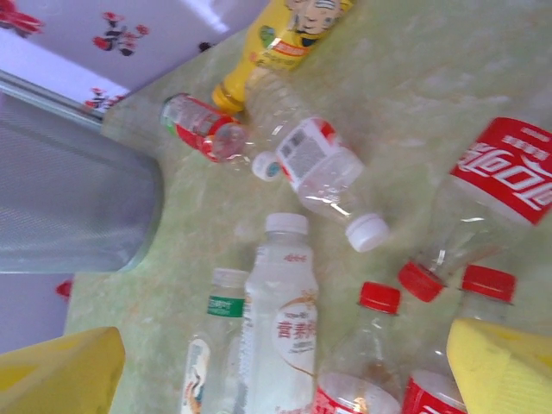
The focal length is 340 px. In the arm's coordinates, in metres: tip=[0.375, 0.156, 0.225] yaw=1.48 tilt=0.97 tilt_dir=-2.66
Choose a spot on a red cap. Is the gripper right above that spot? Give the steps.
Red cap: pixel (378, 297)
Where the gripper would land: (462, 325)
Offset right in the picture ≈ -0.044 m
Offset up in the picture ≈ 0.022 m
Picture right, in the arm's axes = (cos(yaw), sin(yaw)) = (cos(1.48), sin(1.48)) = (0.091, 0.996)
Picture up, in the arm's axes = (-sin(yaw), cos(yaw)) = (-0.996, 0.091)
Move = offset right × picture right + offset up × picture up = -0.044 × (0.091, 0.996) + 0.022 × (-0.996, 0.091) = (-0.026, -0.042) m
Goal = tip + move = (0.375, 0.156) + (-0.026, -0.042) = (0.349, 0.114) m
Distance to move = √((-0.026)² + (-0.042)²) = 0.049 m
Lined up (within 0.02 m)? 0.049 ≥ 0.02, so no
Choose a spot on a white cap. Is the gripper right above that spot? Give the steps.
White cap: pixel (366, 232)
Where the gripper would land: (462, 325)
Offset right in the picture ≈ -0.047 m
Offset up in the picture ≈ 0.071 m
Picture right, in the arm's axes = (cos(yaw), sin(yaw)) = (cos(1.48), sin(1.48)) = (0.091, 0.996)
Picture up, in the arm's axes = (-sin(yaw), cos(yaw)) = (-0.996, 0.091)
Move = offset right × picture right + offset up × picture up = -0.047 × (0.091, 0.996) + 0.071 × (-0.996, 0.091) = (-0.075, -0.040) m
Goal = tip + move = (0.375, 0.156) + (-0.075, -0.040) = (0.300, 0.116) m
Distance to move = √((-0.075)² + (-0.040)²) = 0.085 m
Lined up (within 0.02 m)? 0.085 ≥ 0.02, so no
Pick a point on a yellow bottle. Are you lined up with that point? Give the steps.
Yellow bottle: pixel (290, 26)
Where the gripper would land: (462, 325)
Offset right in the picture ≈ -0.091 m
Offset up in the picture ≈ 0.294 m
Picture right, in the arm's axes = (cos(yaw), sin(yaw)) = (cos(1.48), sin(1.48)) = (0.091, 0.996)
Picture up, in the arm's axes = (-sin(yaw), cos(yaw)) = (-0.996, 0.091)
Move = offset right × picture right + offset up × picture up = -0.091 × (0.091, 0.996) + 0.294 × (-0.996, 0.091) = (-0.301, -0.064) m
Goal = tip + move = (0.375, 0.156) + (-0.301, -0.064) = (0.074, 0.092) m
Distance to move = √((-0.301)² + (-0.064)²) = 0.308 m
Lined up (within 0.02 m)? 0.308 ≥ 0.02, so no
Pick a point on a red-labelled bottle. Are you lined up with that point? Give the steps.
Red-labelled bottle: pixel (489, 288)
Where the gripper would land: (462, 325)
Offset right in the picture ≈ 0.027 m
Offset up in the picture ≈ 0.023 m
Picture right, in the arm's axes = (cos(yaw), sin(yaw)) = (cos(1.48), sin(1.48)) = (0.091, 0.996)
Picture up, in the arm's axes = (-sin(yaw), cos(yaw)) = (-0.996, 0.091)
Move = offset right × picture right + offset up × picture up = 0.027 × (0.091, 0.996) + 0.023 × (-0.996, 0.091) = (-0.020, 0.029) m
Goal = tip + move = (0.375, 0.156) + (-0.020, 0.029) = (0.355, 0.185) m
Distance to move = √((-0.020)² + 0.029²) = 0.035 m
Lined up (within 0.02 m)? 0.035 ≥ 0.02, so no
